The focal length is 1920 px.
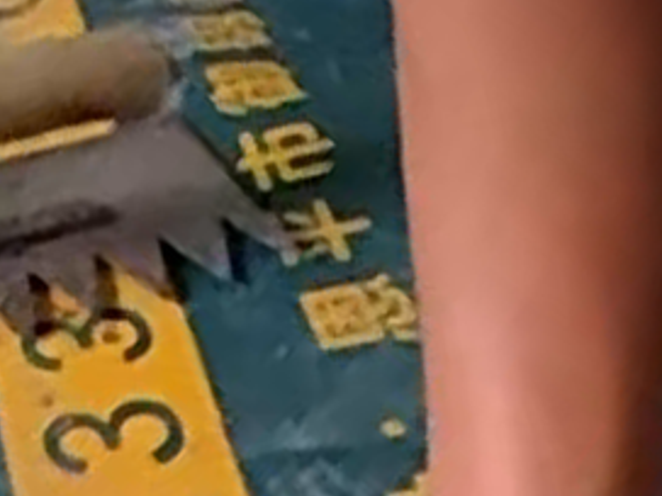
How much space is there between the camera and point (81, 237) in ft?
2.139

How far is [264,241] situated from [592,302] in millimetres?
232

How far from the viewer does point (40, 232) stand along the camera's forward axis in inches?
25.57

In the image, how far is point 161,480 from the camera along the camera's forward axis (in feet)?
1.846

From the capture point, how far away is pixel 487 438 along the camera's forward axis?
17.58 inches

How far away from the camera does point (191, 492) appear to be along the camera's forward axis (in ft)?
1.833

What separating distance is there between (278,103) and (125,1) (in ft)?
0.315

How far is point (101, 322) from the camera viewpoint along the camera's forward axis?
2.040ft

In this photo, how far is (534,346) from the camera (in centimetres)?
44.0

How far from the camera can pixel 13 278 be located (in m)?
0.628

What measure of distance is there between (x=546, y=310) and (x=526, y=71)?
0.175 feet

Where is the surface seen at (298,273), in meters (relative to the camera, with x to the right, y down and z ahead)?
(-0.011, 0.008, 0.646)

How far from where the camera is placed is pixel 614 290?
1.443 ft

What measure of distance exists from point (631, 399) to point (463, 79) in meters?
0.080

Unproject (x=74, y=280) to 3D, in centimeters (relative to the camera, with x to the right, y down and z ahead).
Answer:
(-8.4, 1.1, 63.2)

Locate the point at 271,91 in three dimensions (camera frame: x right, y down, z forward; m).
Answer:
(-0.023, -0.059, 0.732)

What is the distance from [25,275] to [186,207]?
0.082 metres
